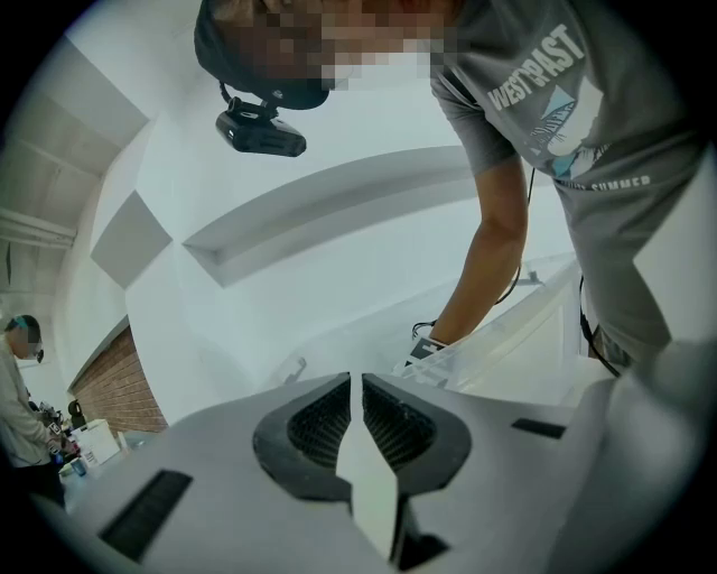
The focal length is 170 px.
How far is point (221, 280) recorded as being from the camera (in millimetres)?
509

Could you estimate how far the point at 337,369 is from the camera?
0.522 meters

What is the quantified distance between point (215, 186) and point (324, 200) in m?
0.344

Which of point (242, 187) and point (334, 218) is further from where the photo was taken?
point (334, 218)

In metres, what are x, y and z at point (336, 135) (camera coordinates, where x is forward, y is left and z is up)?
(0.376, 0.061, 0.429)

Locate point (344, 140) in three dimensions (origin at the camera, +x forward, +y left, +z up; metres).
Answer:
(0.376, 0.039, 0.404)

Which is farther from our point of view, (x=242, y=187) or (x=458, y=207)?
(x=458, y=207)

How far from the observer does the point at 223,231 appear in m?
0.428

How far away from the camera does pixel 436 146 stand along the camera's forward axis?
0.385 m

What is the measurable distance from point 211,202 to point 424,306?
73.6cm

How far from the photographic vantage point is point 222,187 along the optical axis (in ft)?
1.207

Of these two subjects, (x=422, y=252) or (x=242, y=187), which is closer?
(x=242, y=187)

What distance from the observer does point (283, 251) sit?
523mm

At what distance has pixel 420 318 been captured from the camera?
0.537 meters

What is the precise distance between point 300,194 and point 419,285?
0.467 m

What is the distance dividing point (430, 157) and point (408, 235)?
0.269m

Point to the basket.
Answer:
(510, 332)

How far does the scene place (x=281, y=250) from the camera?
52.3cm
